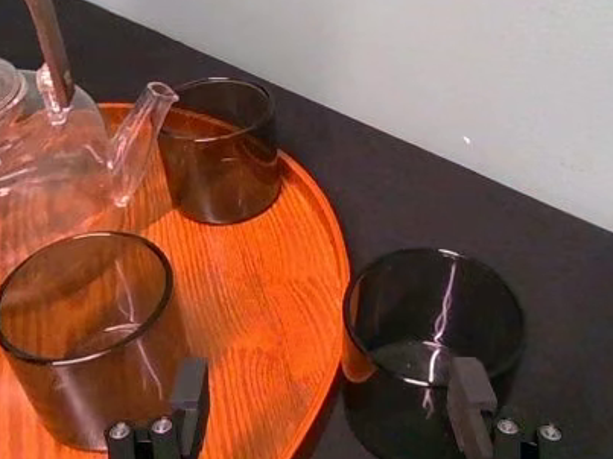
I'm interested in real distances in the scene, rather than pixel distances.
distance between the spot at pixel [190, 218] and the spot at pixel [26, 195]: 9 centimeters
camera distance the spot at pixel [484, 170] minus the spot at pixel [26, 195]: 12 centimeters
the spot at pixel [323, 172] camera range: 39 centimeters
the spot at pixel [23, 356]-to-spot at pixel [190, 218] depth gap: 14 centimeters
camera-to-spot at pixel [304, 397] distance: 26 centimeters
the spot at pixel [476, 120] z distance from camera: 37 centimeters
